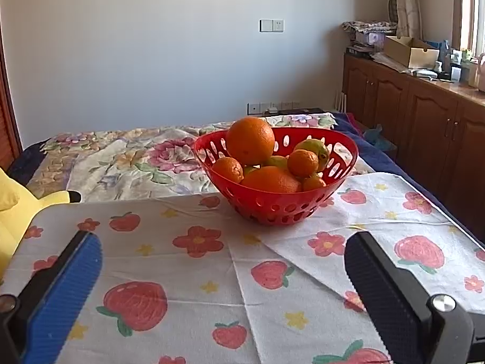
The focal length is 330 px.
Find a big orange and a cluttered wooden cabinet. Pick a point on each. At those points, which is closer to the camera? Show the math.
Big orange: at (250, 141), depth ≈ 50.0 cm
Cluttered wooden cabinet: at (440, 122), depth ≈ 140.8 cm
Depths: 50.0 < 140.8
Answer: big orange
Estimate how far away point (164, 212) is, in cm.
49.6
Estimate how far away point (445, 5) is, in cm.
158.9
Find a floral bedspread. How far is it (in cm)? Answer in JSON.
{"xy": [132, 159], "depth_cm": 125.6}
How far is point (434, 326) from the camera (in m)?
0.060
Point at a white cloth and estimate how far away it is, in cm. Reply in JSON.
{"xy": [206, 329], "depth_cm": 29.8}
